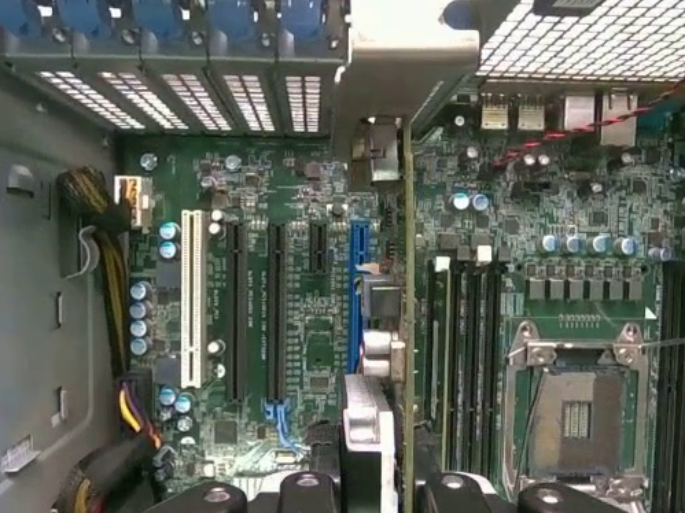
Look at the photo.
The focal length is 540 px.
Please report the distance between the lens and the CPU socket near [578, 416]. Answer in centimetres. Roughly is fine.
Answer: 28
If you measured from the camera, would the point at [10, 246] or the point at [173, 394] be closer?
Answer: point at [10, 246]
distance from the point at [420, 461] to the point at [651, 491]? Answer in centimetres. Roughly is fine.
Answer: 23
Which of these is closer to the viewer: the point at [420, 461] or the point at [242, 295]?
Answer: point at [420, 461]
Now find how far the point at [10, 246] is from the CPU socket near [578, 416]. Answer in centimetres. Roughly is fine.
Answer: 27
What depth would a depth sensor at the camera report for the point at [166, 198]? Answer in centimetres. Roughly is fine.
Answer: 27
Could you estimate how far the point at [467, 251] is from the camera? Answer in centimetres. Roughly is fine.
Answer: 26
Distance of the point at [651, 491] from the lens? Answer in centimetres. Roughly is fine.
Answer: 28
